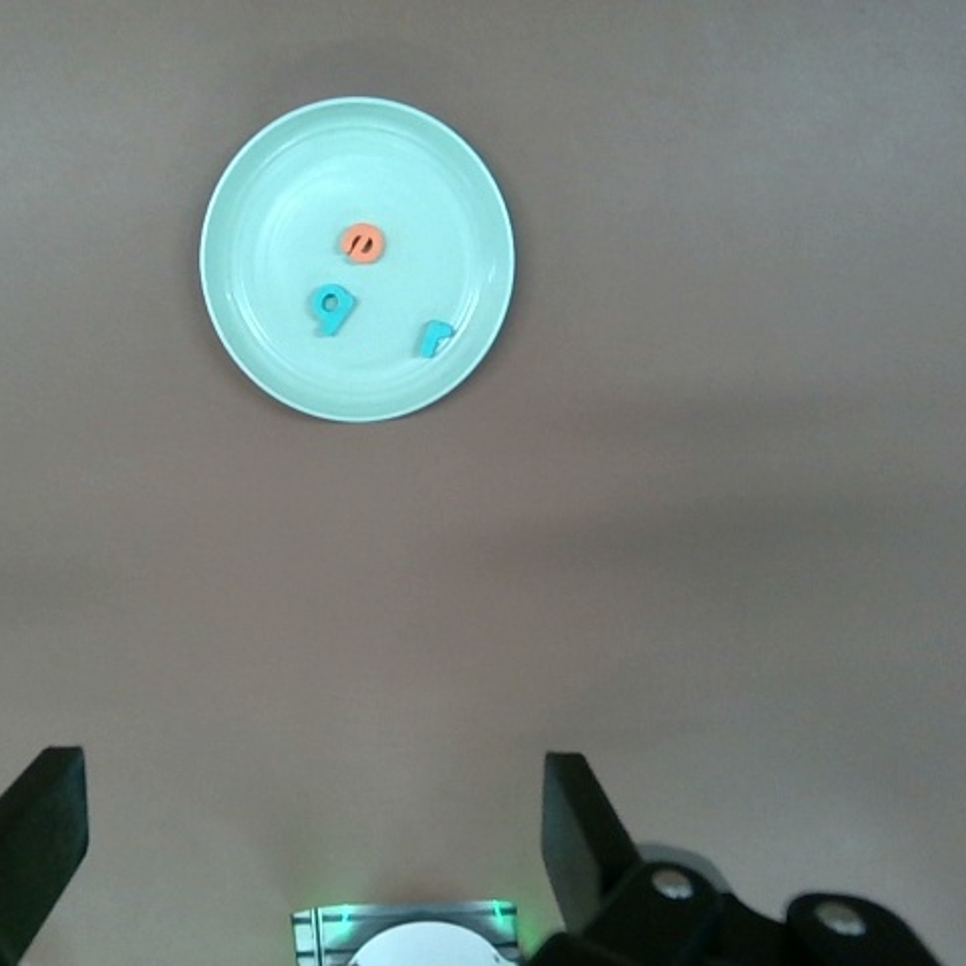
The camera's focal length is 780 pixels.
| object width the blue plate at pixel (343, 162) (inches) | 7.8 |
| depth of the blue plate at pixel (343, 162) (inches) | 19.3 |
